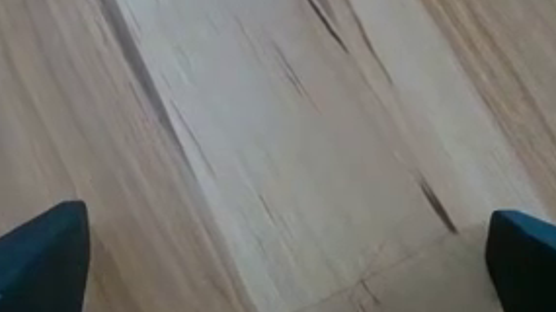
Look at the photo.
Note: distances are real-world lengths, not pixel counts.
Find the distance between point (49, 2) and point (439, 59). Straight line: 8.3 cm.
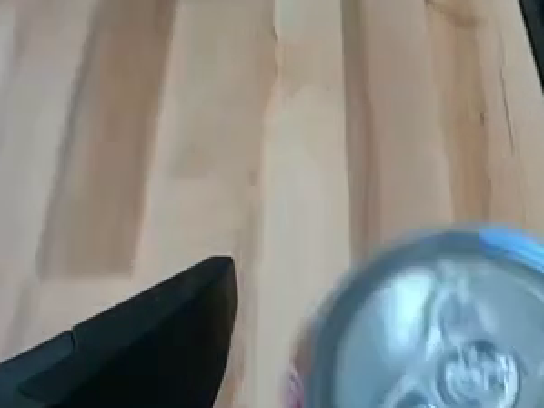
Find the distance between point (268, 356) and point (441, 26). Straight line: 19.6 cm.
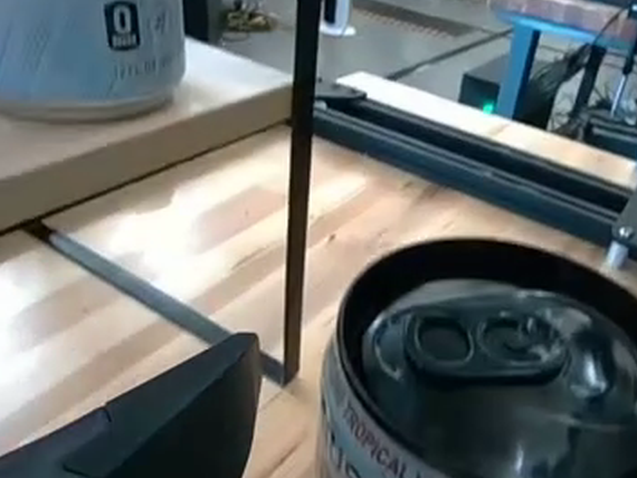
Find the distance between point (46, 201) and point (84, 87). Straight line: 3.0 cm.
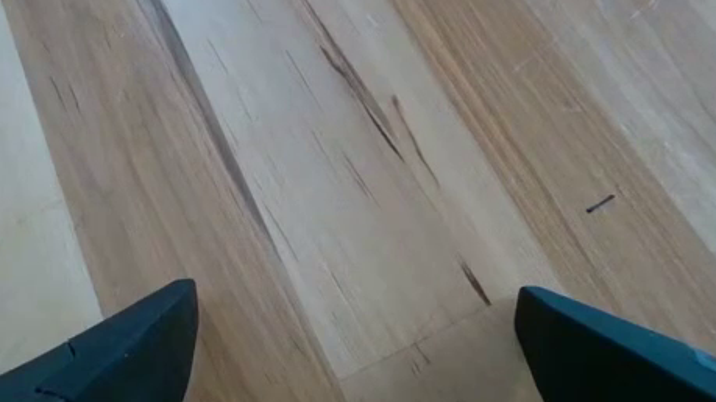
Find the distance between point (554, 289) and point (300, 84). Straight line: 8.2 cm.
